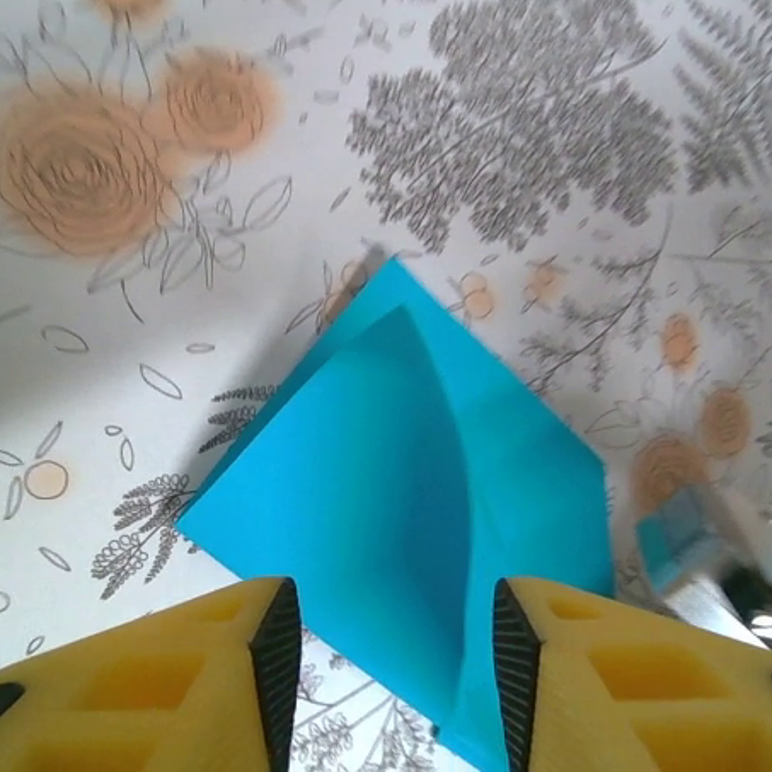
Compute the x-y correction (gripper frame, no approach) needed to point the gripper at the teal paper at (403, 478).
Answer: 0.3 centimeters to the right and 3.7 centimeters down
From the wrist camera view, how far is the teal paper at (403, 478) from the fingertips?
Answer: 9.1 centimeters
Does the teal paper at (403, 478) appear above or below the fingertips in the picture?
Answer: above
